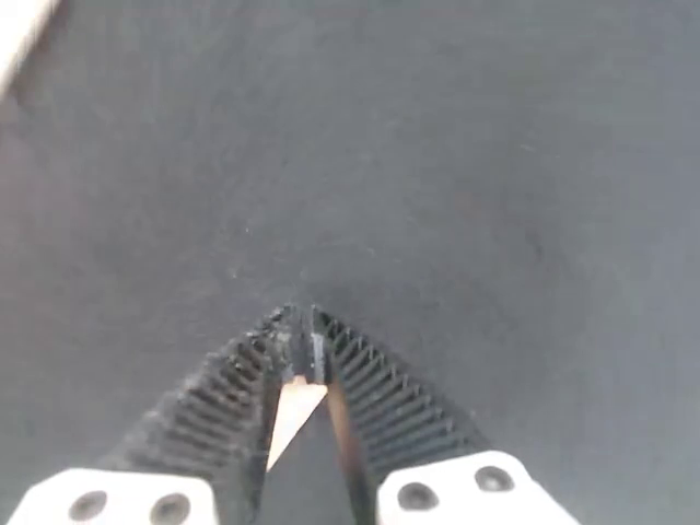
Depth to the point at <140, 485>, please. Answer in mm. 73
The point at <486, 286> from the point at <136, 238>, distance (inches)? 4.2
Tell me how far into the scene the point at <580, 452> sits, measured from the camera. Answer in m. 0.192
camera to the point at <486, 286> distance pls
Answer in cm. 16.2
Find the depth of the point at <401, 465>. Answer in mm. 81
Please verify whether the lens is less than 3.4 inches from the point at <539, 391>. No.
